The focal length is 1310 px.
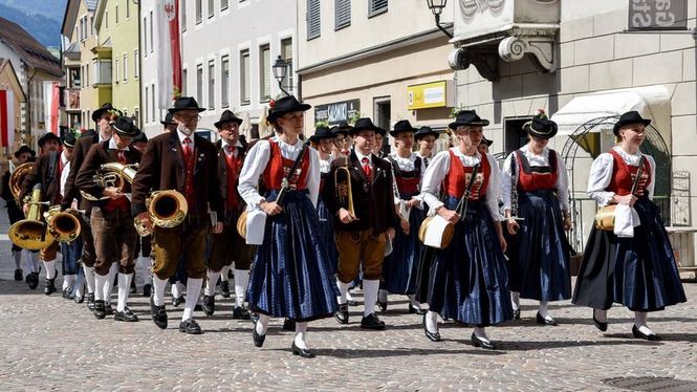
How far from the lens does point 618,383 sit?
27.5ft

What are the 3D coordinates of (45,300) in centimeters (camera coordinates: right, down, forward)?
(-348, 120, 1502)

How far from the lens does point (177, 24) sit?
83.5 feet

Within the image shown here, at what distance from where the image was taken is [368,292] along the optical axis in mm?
11789

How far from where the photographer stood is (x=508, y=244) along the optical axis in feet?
40.6

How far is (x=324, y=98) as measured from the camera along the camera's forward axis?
3231cm

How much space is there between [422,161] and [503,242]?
3223mm

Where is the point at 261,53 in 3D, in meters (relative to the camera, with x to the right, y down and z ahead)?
(-2.48, -4.04, 37.19)

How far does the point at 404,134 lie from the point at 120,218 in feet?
9.57

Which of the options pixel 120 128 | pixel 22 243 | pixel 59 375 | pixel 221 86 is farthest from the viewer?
pixel 221 86

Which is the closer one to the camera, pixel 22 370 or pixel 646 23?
pixel 22 370

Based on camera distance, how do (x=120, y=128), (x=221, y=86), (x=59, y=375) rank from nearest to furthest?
(x=59, y=375)
(x=120, y=128)
(x=221, y=86)

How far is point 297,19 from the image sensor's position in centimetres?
3419

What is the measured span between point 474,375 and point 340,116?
22.3 metres

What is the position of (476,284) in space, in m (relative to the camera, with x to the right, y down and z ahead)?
(0.98, 0.68, 10.05)

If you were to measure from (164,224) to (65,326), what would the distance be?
1774 millimetres

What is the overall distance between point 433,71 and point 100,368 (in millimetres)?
16513

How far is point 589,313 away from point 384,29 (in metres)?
15.4

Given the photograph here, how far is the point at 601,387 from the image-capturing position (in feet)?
26.9

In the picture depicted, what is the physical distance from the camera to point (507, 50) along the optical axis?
2022 cm

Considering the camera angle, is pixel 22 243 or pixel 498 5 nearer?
pixel 22 243

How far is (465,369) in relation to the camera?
895 centimetres

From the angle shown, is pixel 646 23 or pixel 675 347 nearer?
pixel 675 347
